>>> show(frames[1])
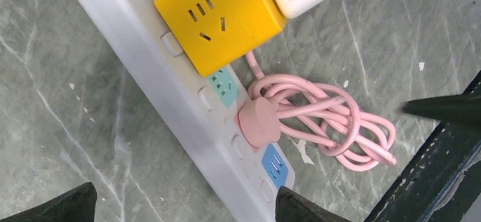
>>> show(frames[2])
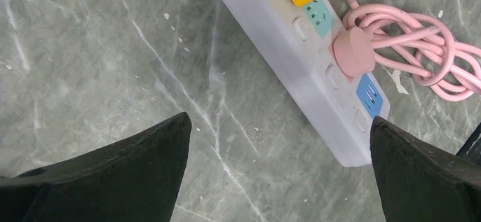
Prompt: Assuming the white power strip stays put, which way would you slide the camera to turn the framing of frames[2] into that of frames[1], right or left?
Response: Right

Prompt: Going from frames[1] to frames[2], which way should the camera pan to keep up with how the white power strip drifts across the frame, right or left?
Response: Right

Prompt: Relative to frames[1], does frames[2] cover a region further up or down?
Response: Down

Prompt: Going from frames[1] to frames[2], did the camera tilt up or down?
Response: Down

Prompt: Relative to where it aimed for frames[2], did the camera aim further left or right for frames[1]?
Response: Right

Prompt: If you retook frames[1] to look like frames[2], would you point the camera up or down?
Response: Down

